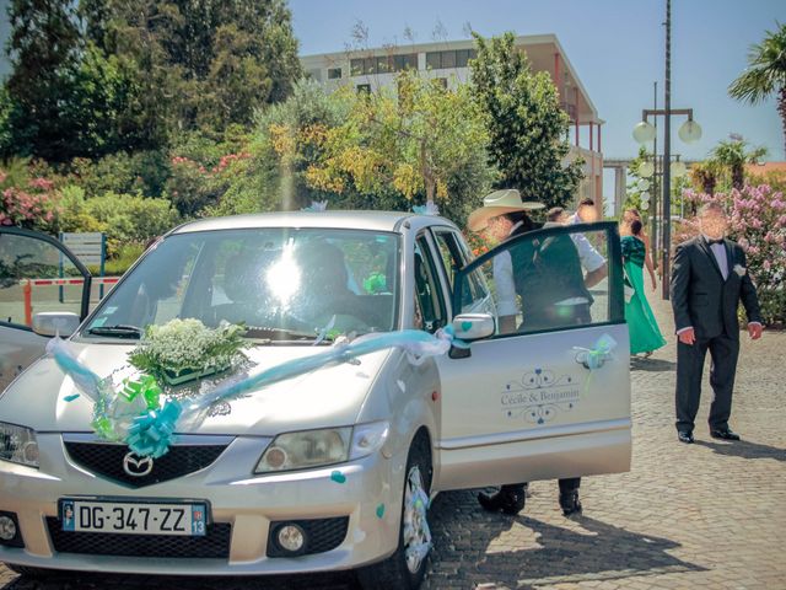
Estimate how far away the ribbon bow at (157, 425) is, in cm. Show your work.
Endpoints: (168, 398), (149, 458)
True span ≈ 24.9 cm
Apparent span = √((168 - 149)² + (458 - 398)²) = 63 px
Focal length ≈ 1060 px
Depth = focal length · true span / apparent span = 1060 · 24.9 / 63 = 419.0 cm
